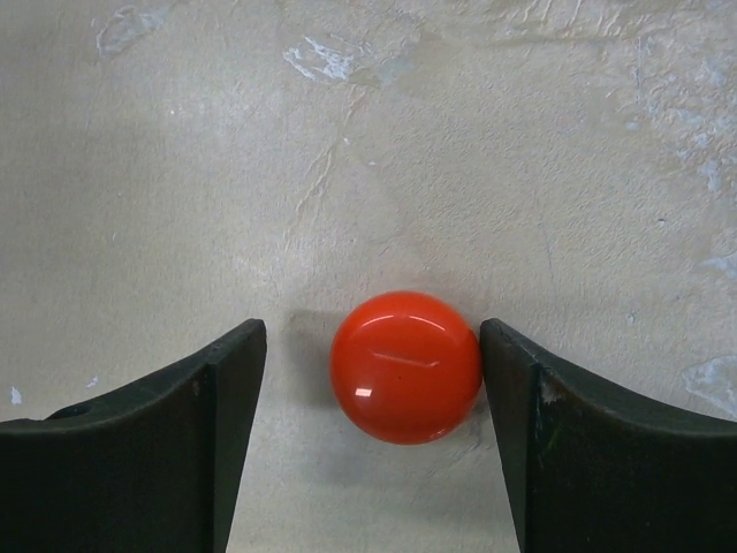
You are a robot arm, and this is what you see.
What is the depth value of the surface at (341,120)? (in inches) 6.1 in
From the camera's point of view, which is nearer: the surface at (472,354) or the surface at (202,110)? the surface at (472,354)
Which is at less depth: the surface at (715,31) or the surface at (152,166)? the surface at (715,31)
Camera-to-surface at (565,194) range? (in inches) 5.7 in
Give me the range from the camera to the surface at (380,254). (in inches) 6.2 in
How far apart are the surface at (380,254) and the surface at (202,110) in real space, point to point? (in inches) 3.3 in
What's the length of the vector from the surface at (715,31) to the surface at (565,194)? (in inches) 2.5 in
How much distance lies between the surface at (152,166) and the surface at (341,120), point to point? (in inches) 2.9 in
